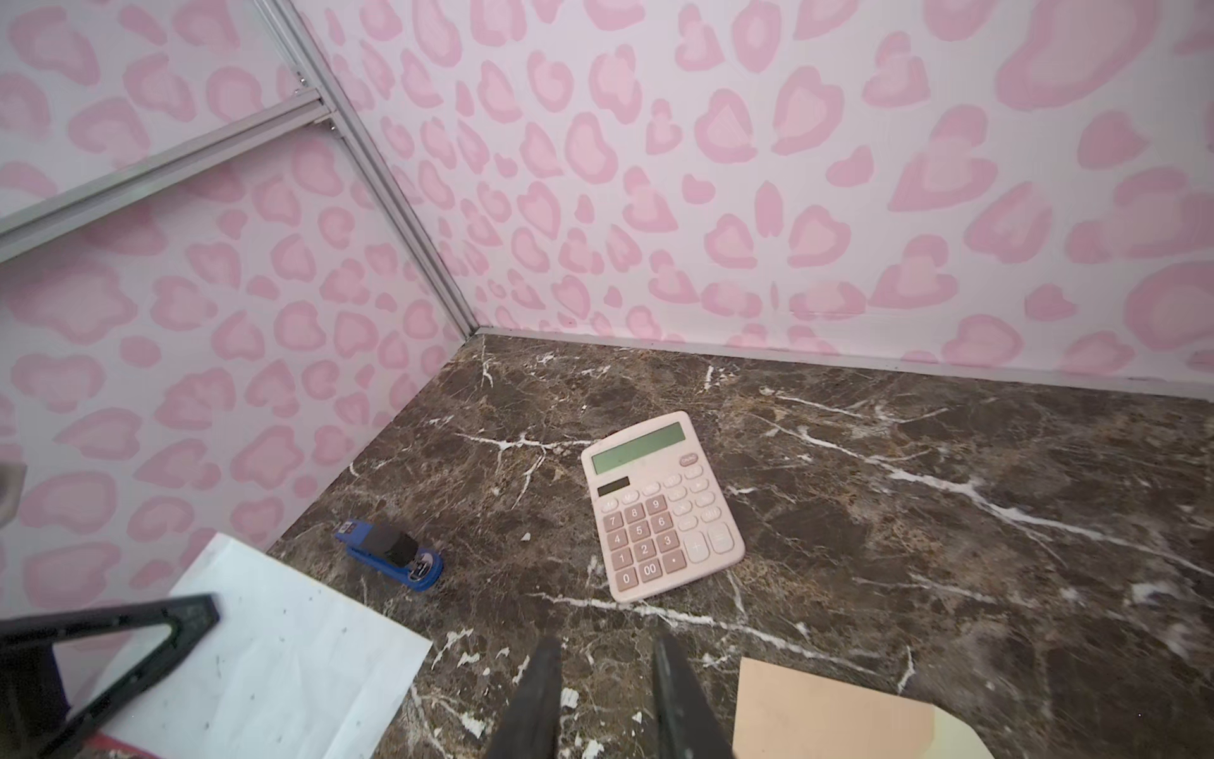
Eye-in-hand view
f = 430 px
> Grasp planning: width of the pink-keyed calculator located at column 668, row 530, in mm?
118 mm.
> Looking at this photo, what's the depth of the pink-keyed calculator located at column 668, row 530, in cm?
37.6 cm.
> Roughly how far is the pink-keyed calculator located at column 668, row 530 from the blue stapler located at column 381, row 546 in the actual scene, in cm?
28.3 cm.
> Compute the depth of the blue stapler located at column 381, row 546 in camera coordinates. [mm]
422 mm.
